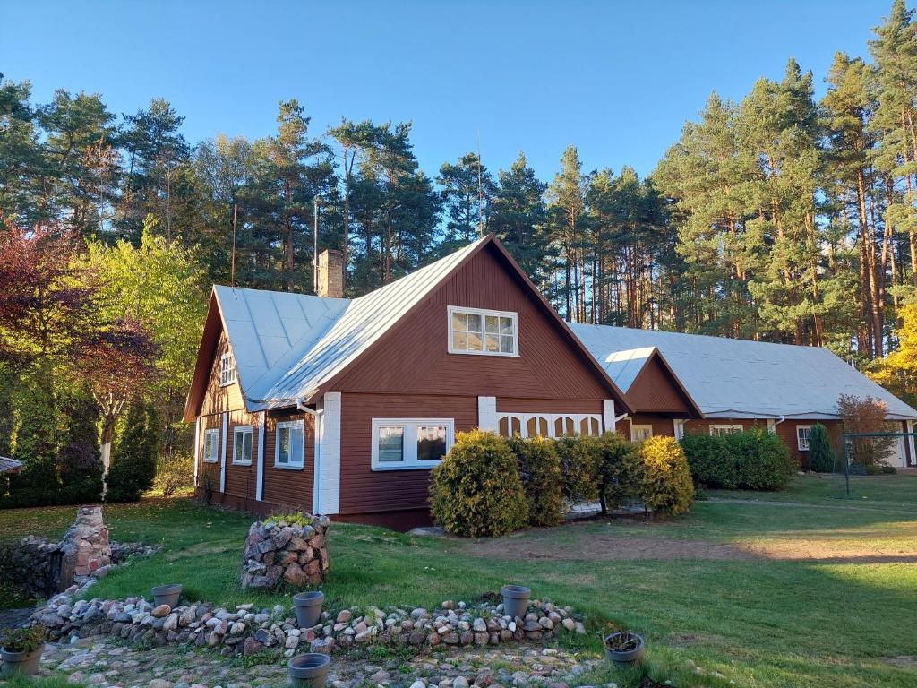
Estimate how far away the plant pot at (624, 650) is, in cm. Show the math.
Opposite edges: (604, 647), (644, 647)
Actual size ≈ 28.7 cm
Size in pixels = 644 - 604 = 40 px
Focal length ≈ 630 px
Depth = focal length × actual size / size in pixels = 630 × 28.7 / 40 = 452.0 cm
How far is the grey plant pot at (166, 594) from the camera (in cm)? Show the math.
Opposite edges: (151, 592), (181, 592)
Actual size ≈ 32.5 cm
Size in pixels = 181 - 151 = 30 px
Depth = focal length × actual size / size in pixels = 630 × 32.5 / 30 = 682.5 cm
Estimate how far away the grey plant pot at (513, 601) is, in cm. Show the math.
Opposite edges: (514, 584), (514, 618)
Actual size ≈ 31.5 cm
Size in pixels = 618 - 584 = 34 px
Depth = focal length × actual size / size in pixels = 630 × 31.5 / 34 = 583.7 cm
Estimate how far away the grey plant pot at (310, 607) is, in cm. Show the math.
Opposite edges: (309, 591), (308, 628)
Actual size ≈ 34.3 cm
Size in pixels = √((309 - 308)² + (628 - 591)²) = 37 px
Depth = focal length × actual size / size in pixels = 630 × 34.3 / 37 = 584.0 cm
